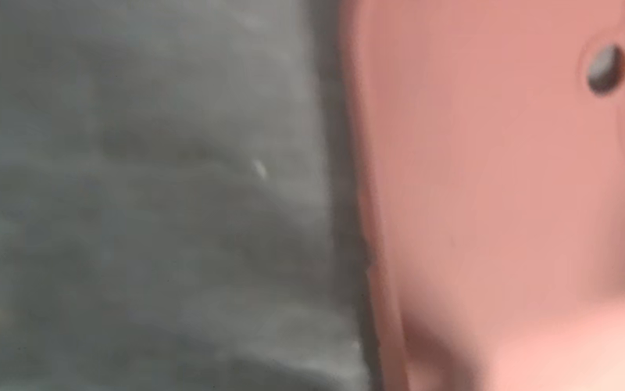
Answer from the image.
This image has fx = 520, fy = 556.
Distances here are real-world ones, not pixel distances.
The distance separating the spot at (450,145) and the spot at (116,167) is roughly 4.3 cm.
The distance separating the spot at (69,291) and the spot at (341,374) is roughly 4.0 cm.
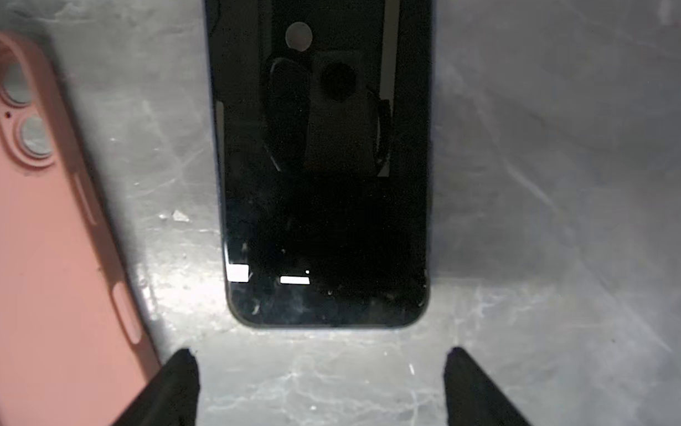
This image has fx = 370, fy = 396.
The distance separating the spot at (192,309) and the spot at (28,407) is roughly 8.0 cm.
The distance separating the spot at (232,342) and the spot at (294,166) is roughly 7.1 cm.
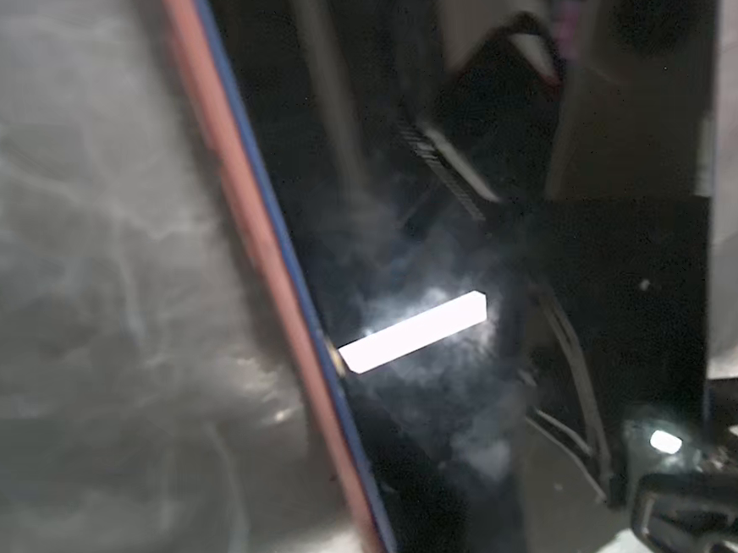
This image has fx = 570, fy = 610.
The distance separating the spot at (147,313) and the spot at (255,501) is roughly 3.5 cm.
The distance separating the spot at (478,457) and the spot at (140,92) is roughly 7.8 cm.
